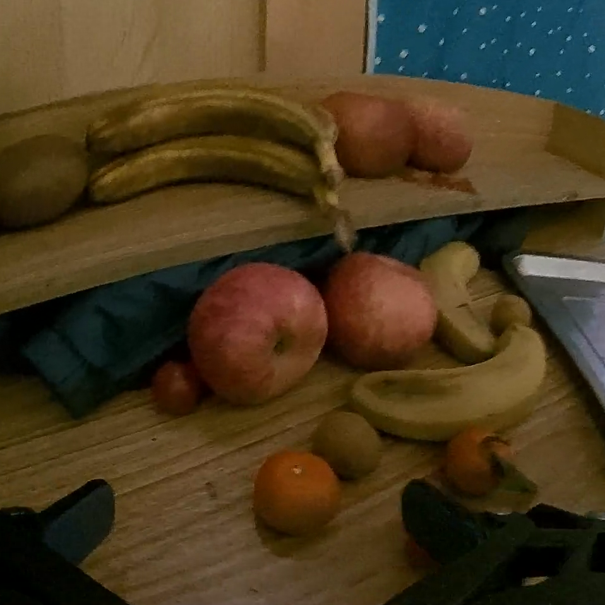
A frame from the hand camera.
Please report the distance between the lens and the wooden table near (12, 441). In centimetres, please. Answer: 21.0 cm
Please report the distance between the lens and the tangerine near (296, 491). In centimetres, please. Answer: 16.8 cm
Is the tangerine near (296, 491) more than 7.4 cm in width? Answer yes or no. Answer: no
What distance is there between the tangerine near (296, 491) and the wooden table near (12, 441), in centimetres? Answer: 14.2 cm
